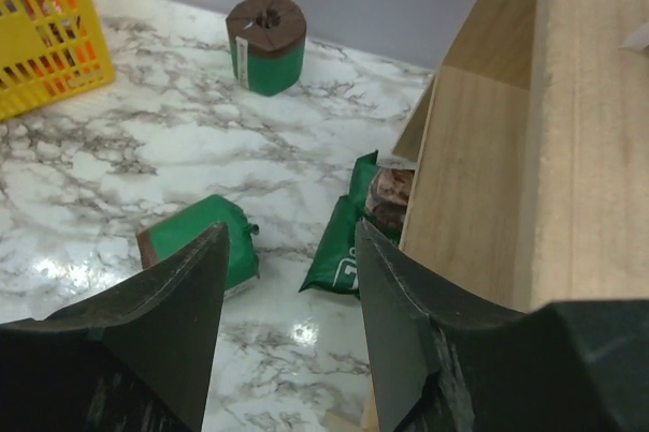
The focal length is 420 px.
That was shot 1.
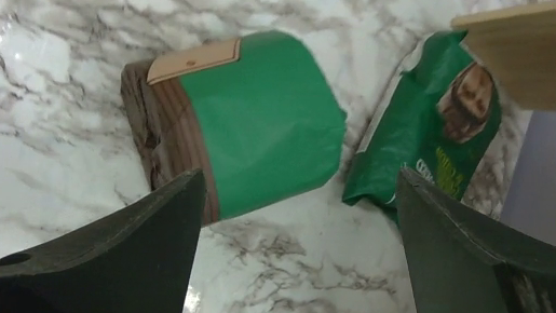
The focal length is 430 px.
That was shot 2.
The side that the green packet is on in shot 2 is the right.
